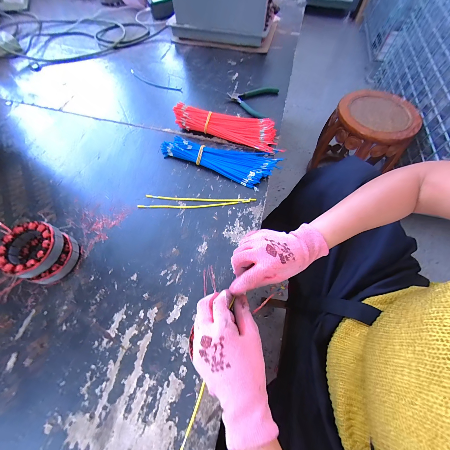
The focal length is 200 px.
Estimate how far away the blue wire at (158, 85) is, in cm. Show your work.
Edges: (130, 72), (182, 92)
Physical size across the line of sight: about 17.1 cm
Size in the image = sqrt((182 - 130)^2 + (92 - 72)^2) = 56 px
Depth = focal length * physical size / size in the image = 200 * 17.1 / 56 = 61.1 cm
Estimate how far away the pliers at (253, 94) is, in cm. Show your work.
Edges: (229, 97), (279, 90)
Physical size across the line of sight: about 14.1 cm
Size in the image = sqrt((279 - 229)^2 + (97 - 90)^2) = 50 px
Depth = focal length * physical size / size in the image = 200 * 14.1 / 50 = 56.4 cm
